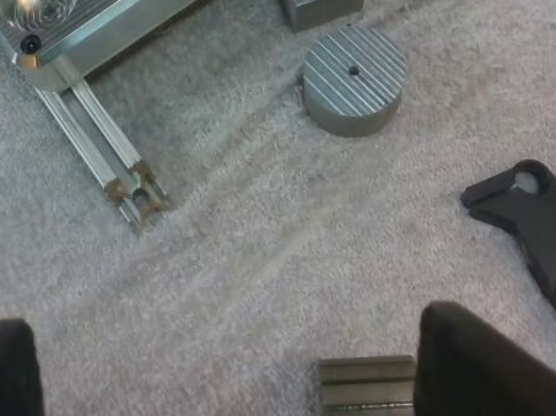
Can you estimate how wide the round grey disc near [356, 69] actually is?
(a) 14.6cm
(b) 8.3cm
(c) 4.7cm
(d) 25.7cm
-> (c) 4.7cm
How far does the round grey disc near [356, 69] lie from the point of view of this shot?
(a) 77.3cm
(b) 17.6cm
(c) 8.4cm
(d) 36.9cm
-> (d) 36.9cm
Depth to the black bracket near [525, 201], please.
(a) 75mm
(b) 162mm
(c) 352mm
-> (c) 352mm
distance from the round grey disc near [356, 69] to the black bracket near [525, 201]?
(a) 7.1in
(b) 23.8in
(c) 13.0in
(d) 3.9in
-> (d) 3.9in
